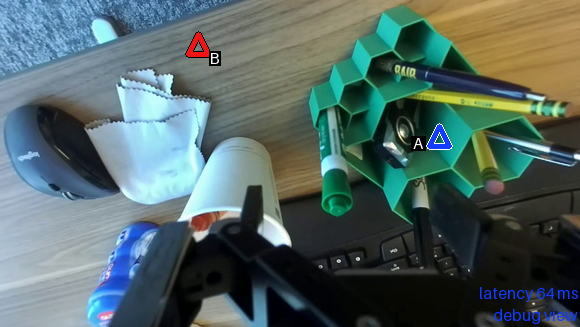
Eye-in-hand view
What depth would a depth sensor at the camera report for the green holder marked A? 23 cm
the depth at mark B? 25 cm
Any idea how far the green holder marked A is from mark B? 19 cm
